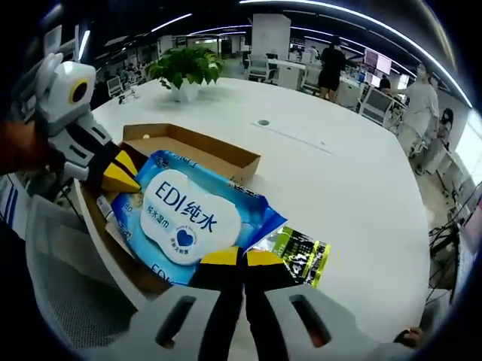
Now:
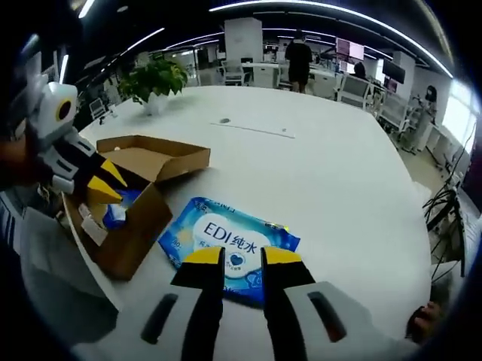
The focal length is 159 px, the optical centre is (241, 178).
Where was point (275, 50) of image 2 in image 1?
[300, 50]
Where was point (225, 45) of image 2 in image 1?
[251, 38]
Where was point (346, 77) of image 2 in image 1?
[371, 90]
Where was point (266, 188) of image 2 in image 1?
[312, 205]
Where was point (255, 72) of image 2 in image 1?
[281, 70]
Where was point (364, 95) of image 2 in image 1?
[385, 111]
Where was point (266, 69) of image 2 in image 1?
[292, 69]
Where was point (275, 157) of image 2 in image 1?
[317, 173]
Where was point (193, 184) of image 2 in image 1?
hidden
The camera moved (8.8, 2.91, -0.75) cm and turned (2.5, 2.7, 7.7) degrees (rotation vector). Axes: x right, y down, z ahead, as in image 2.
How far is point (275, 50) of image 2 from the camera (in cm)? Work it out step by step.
In image 1: (300, 50)
Lens distortion: too large to triangulate
Depth ≈ 407.9 cm
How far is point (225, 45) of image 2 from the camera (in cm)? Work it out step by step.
In image 1: (251, 38)
Lens distortion: too large to triangulate
Depth ≈ 415.0 cm
